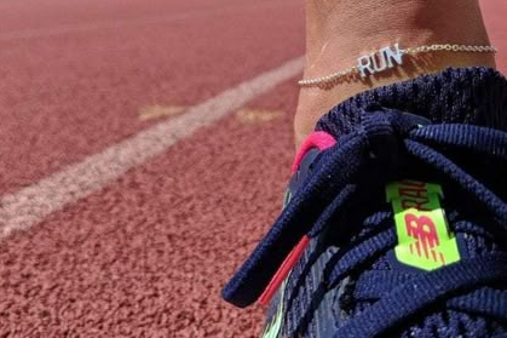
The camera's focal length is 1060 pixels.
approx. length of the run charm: 1.8 centimetres
